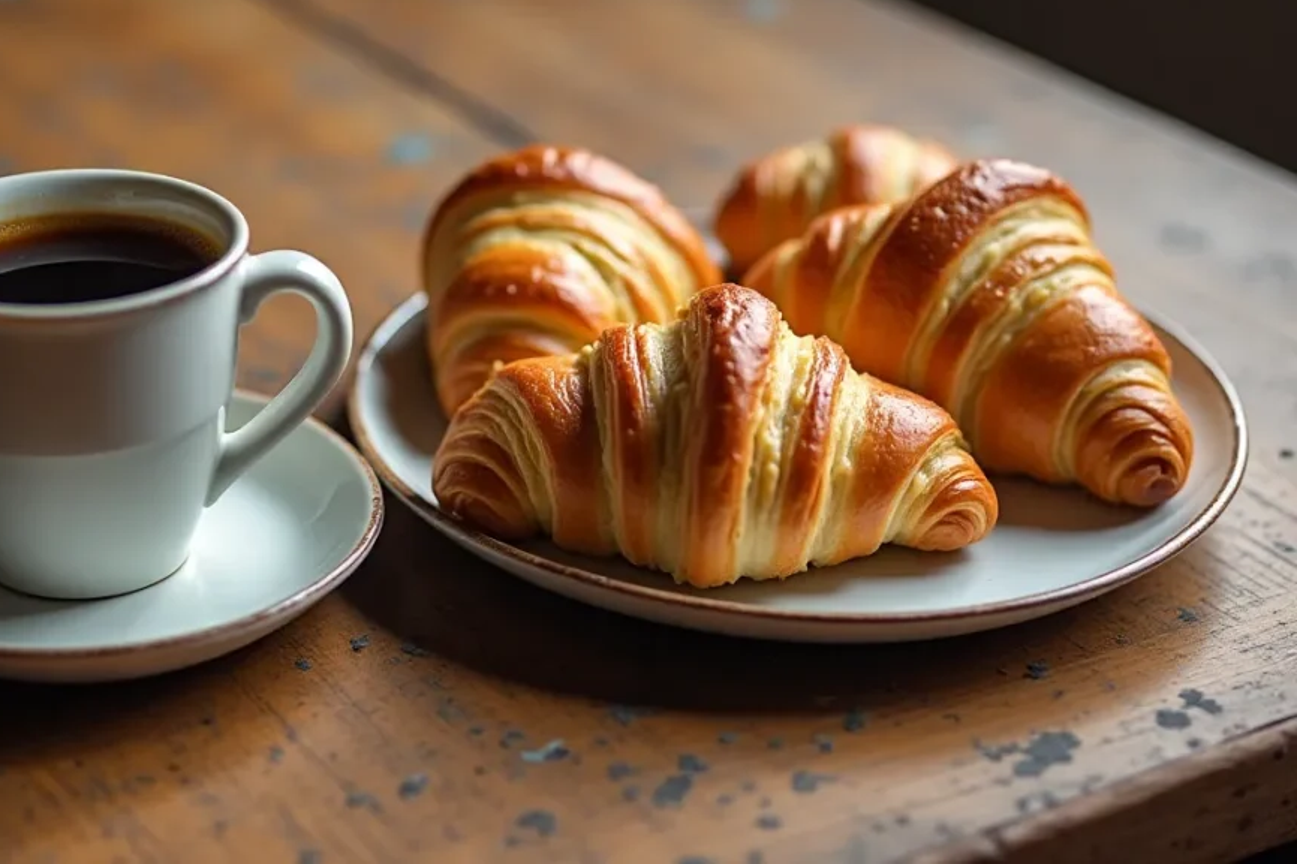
[request] Please tell me the depth of the white coffee cup at pixel column 98, row 387 as seen from the camera.
[reply] Looks like 60.2 centimeters.
[request] Give me the range from the camera to the golden brown croissant at pixel column 710, row 451.
[reply] About 62.2 centimeters from the camera.
[request] the depth at the plate rim at pixel column 799, row 616?
[reply] I'd say 62.0 centimeters.
[request] What distance is the cup rim at pixel column 65, row 309 from the camera at?
[reply] It's 59.2 centimeters away.
[request] What's the distance to pixel column 184, row 235 from the camera position?
[reply] About 64.3 centimeters from the camera.
[request] Where along the depth axis is pixel column 694, row 533, counting from the camera?
[reply] The camera is 62.6 centimeters from pixel column 694, row 533.
[request] Range to pixel column 1001, row 256?
[reply] Roughly 69.6 centimeters.
